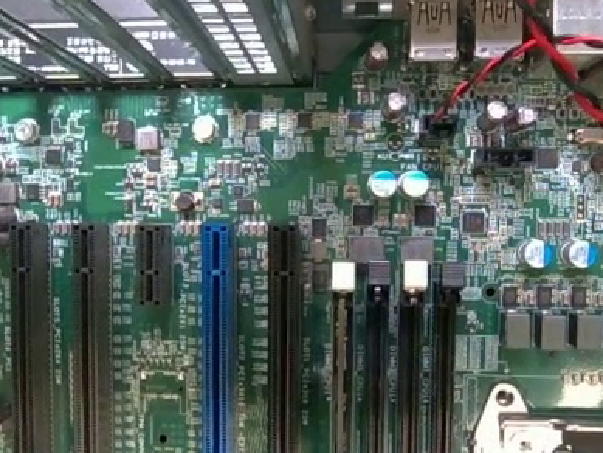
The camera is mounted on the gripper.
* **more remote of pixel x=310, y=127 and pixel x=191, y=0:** pixel x=310, y=127
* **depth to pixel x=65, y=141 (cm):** 19.7
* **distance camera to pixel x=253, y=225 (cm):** 19.2
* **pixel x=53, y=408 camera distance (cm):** 19.6
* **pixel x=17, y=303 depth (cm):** 18.7
